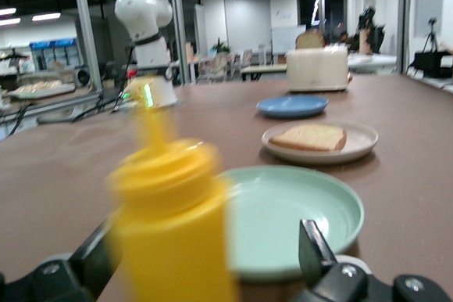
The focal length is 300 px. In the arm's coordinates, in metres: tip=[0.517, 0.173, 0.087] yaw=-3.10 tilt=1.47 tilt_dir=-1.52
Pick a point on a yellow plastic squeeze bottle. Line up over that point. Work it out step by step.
Yellow plastic squeeze bottle: at (169, 225)
Spot straight below the gripper: below the picture
Error right in the picture ≈ -0.006 m
Error up in the picture ≈ -0.064 m, after correcting for the viewing angle (in raw pixels, the point is above the landing spot)
Picture right, in the arm's axes = (cos(yaw), sin(yaw)) = (cos(-3.10), sin(-3.10)) = (-0.999, -0.042)
Picture up, in the arm's axes = (-sin(yaw), cos(yaw)) = (0.042, -0.999)
Move = error right * picture right + error up * picture up = -0.006 * (-0.999, -0.042) + (-0.064) * (0.042, -0.999) = (0.003, 0.064) m
New position = tip + move = (0.517, 0.173) + (0.003, 0.064) = (0.520, 0.237) m
Distance to move = sqrt(0.003^2 + 0.064^2) = 0.064 m
Lined up before moving (within 0.02 m)? 0.064 >= 0.02, so no
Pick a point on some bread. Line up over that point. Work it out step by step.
Bread: at (301, 137)
Spot straight below the gripper: below the picture
Error right in the picture ≈ 0.130 m
Error up in the picture ≈ 0.366 m
Picture right, in the arm's axes = (cos(yaw), sin(yaw)) = (cos(-3.10), sin(-3.10)) = (-0.999, -0.042)
Picture up, in the arm's axes = (-sin(yaw), cos(yaw)) = (0.042, -0.999)
Move = error right * picture right + error up * picture up = 0.130 * (-0.999, -0.042) + 0.366 * (0.042, -0.999) = (-0.114, -0.371) m
New position = tip + move = (0.517, 0.173) + (-0.114, -0.371) = (0.403, -0.198) m
Distance to move = sqrt((-0.114)^2 + (-0.371)^2) = 0.388 m
Lined up before moving (within 0.02 m)? 0.388 >= 0.02, so no
